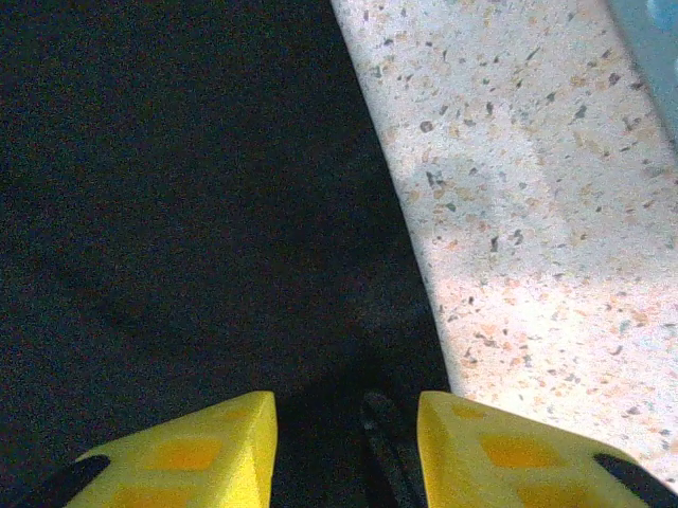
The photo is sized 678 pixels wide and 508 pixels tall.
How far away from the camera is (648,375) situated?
0.12 metres

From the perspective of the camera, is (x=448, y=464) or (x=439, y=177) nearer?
(x=448, y=464)

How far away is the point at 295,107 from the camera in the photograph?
0.412 ft

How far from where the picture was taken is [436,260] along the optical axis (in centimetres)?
12.4

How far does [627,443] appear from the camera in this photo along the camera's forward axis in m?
0.12

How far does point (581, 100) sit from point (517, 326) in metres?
0.07

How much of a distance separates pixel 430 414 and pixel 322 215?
2.70 inches

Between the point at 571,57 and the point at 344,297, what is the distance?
3.61 inches

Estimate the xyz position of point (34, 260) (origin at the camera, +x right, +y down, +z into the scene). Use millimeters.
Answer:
(-115, 1, 154)

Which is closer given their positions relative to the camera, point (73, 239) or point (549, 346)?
point (549, 346)

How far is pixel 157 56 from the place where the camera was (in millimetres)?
134

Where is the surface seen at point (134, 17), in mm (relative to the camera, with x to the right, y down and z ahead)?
(-68, -79, 134)

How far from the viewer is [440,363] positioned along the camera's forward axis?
0.13 meters

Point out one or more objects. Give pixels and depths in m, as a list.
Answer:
- black hem (387,445): 0.133 m

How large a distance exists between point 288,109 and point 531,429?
105mm

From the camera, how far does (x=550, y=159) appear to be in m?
0.11

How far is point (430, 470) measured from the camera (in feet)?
0.27

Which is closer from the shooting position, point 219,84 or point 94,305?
point 219,84
